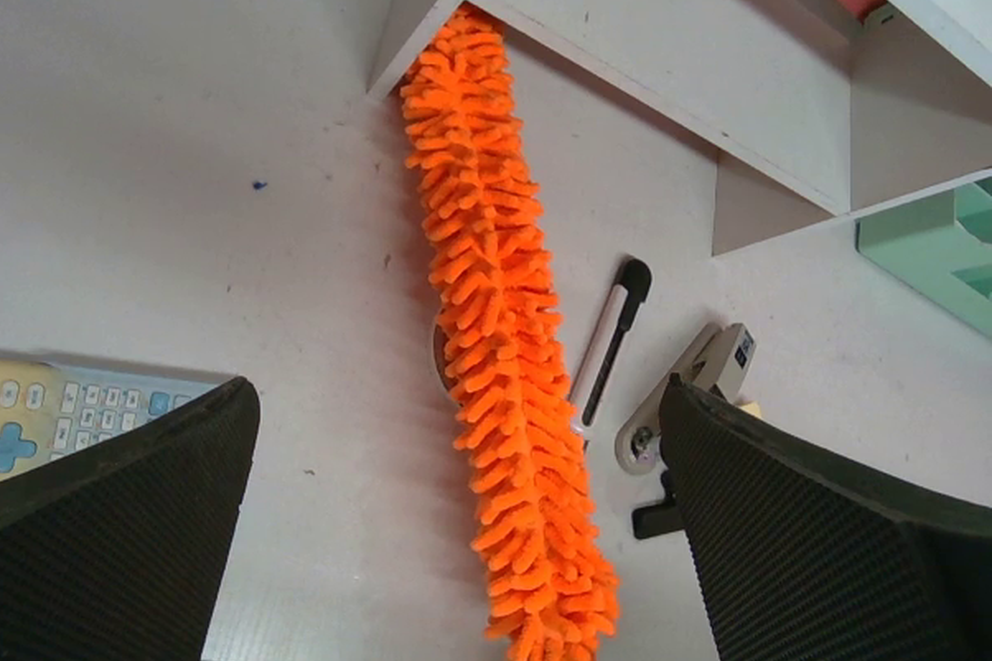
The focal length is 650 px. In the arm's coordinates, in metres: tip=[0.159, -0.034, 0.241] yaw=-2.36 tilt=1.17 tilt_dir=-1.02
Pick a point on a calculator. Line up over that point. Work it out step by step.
Calculator: at (12, 414)
Spot straight below the gripper: (252, 436)
Offset right in the picture: about -0.108 m
Offset up in the picture: about 0.006 m
Picture right, in the arm's axes = (cos(yaw), sin(yaw)) = (cos(-2.36), sin(-2.36)) = (-0.710, -0.704)
Picture up, in the arm's axes = (-sin(yaw), cos(yaw)) = (0.704, -0.710)
Move = offset right * picture right + offset up * picture up = -0.108 * (-0.710, -0.704) + 0.006 * (0.704, -0.710) = (0.081, 0.072) m
Goal = tip + move = (0.159, -0.034) + (0.081, 0.072) = (0.240, 0.038) m
Distance to move = sqrt(0.081^2 + 0.072^2) = 0.108 m
Already lined up (within 0.02 m)? 0.108 >= 0.02, so no
